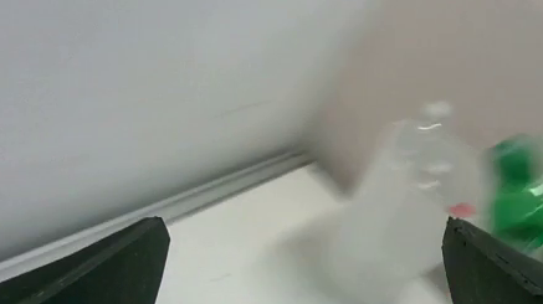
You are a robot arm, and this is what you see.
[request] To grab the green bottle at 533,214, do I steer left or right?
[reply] right
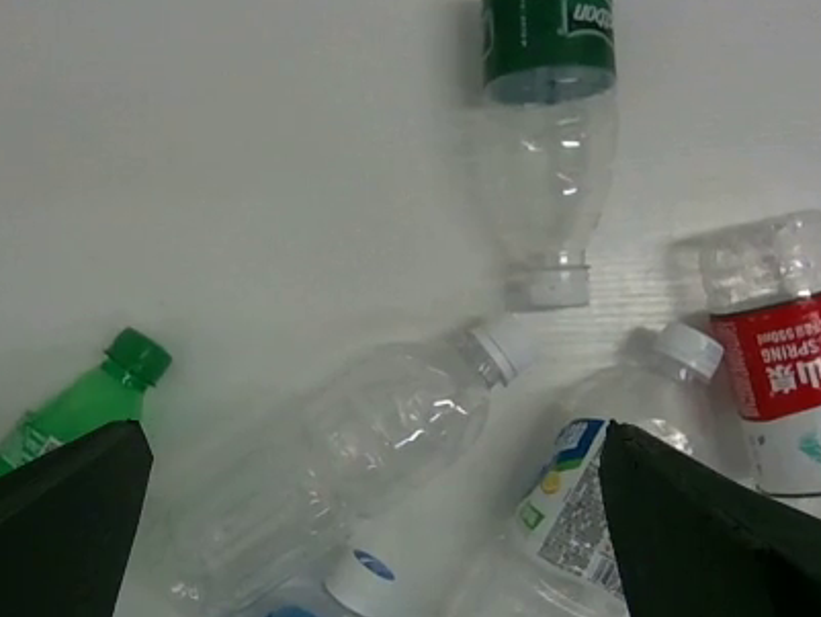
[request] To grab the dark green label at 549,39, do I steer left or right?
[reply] right
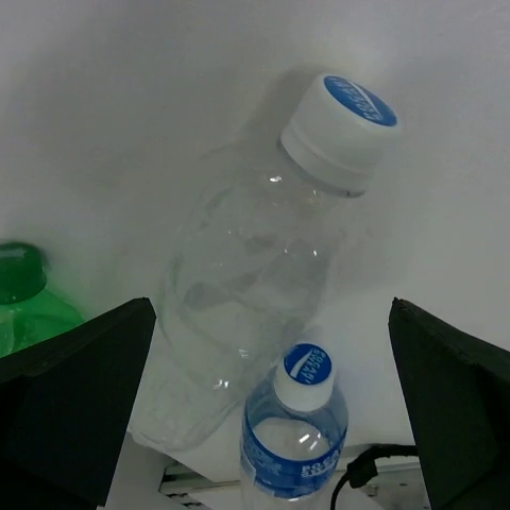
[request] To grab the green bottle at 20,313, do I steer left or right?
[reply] left
